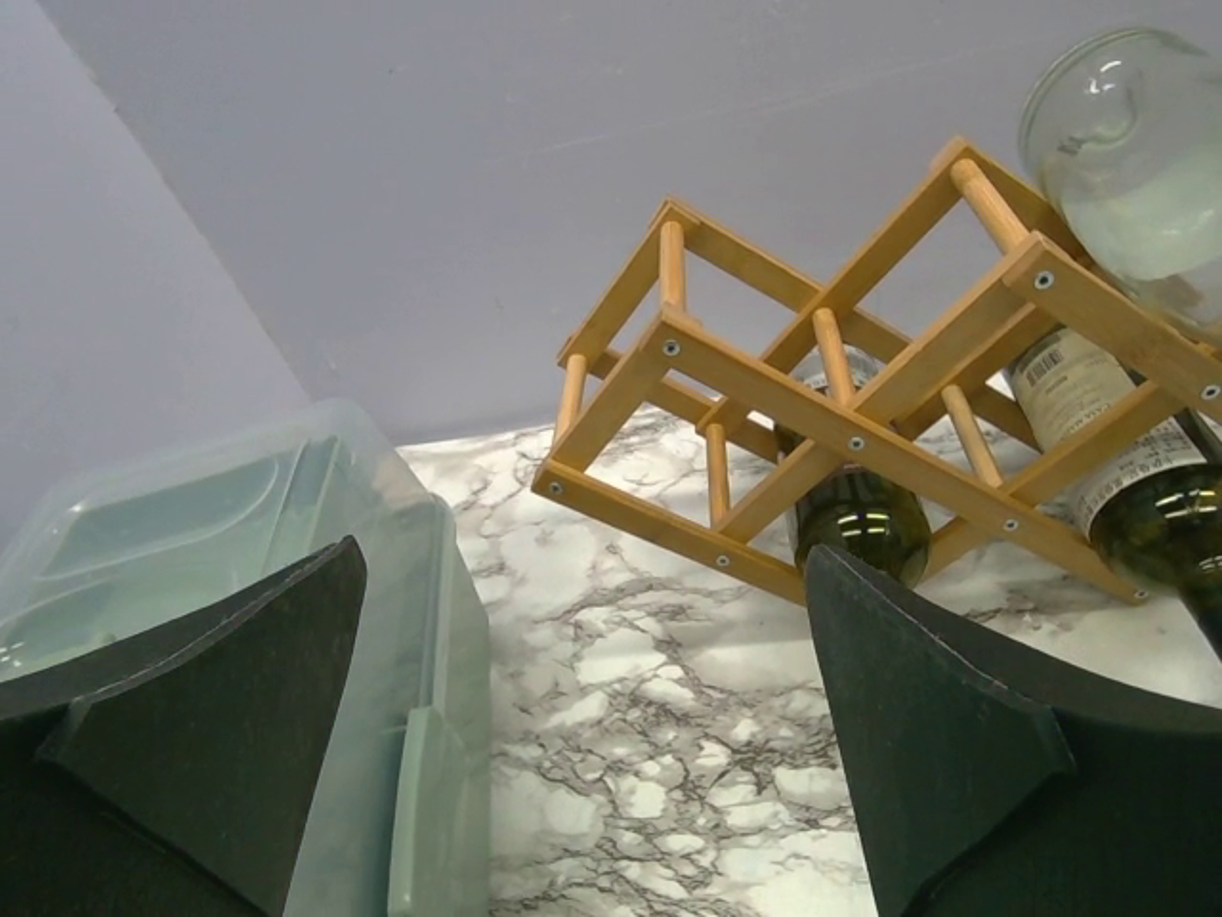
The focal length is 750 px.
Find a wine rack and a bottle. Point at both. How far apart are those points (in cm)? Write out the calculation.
Wine rack: at (1041, 287), depth: about 29.6 cm
Bottle: at (854, 511), depth: about 39.1 cm
Offset across the image: about 10.5 cm
Depth offset = 39.1 - 29.6 = 9.5 cm
Straight-line distance = sqrt(offset across the image^2 + depth offset^2) = sqrt(10.5^2 + 9.5^2) = 14.2 cm
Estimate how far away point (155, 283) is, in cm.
55.4
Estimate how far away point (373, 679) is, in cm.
33.4
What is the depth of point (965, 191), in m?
0.358
